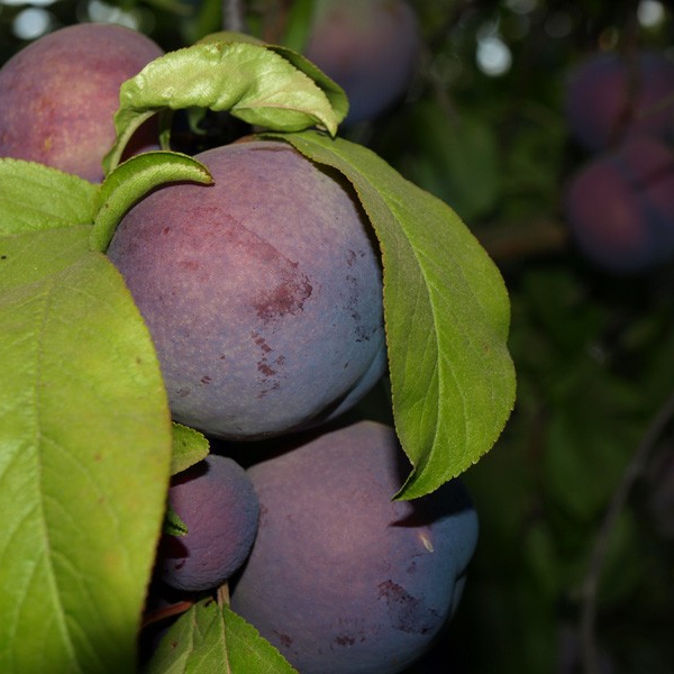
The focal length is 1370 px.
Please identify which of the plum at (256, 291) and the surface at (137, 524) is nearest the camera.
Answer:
It looks like the surface at (137, 524) is nearer.
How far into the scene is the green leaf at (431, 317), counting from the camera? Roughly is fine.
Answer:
That's 22 cm.
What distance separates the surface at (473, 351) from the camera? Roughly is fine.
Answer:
Depth: 23 cm.
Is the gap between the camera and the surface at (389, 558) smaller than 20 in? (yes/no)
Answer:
yes
